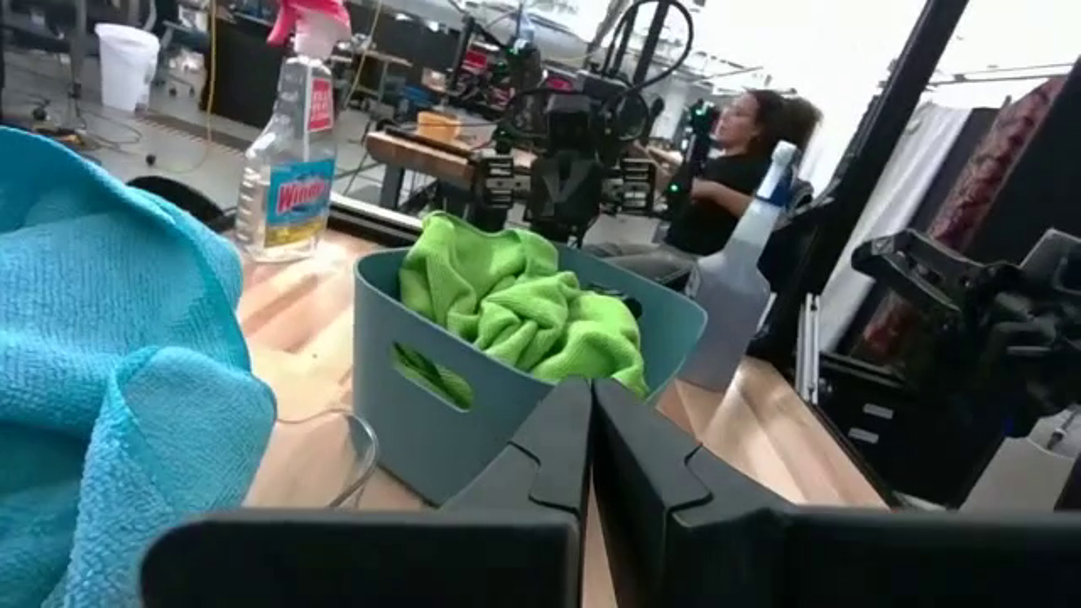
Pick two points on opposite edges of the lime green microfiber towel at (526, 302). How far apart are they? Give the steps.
Actual span ≈ 17.0 cm
Opposite edges: (414, 246), (642, 360)
Span in pixels = √((642 − 414)² + (360 − 246)²) = 255 px
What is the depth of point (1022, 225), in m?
2.017
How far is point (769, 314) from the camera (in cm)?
79.0
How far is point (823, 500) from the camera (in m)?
0.479
